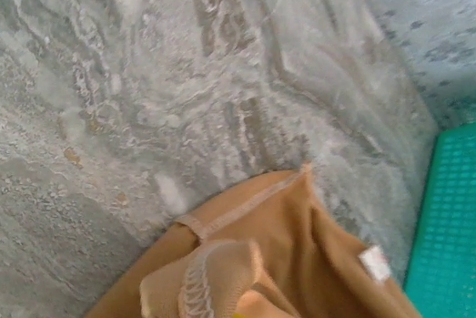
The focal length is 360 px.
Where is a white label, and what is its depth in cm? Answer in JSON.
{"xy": [375, 262], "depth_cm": 26.9}
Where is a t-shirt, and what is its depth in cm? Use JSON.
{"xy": [337, 278], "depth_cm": 26.6}
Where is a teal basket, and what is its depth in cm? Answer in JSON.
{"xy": [455, 241], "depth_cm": 42.8}
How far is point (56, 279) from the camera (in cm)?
17.5
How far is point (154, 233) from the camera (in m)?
0.209
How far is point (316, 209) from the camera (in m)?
0.281
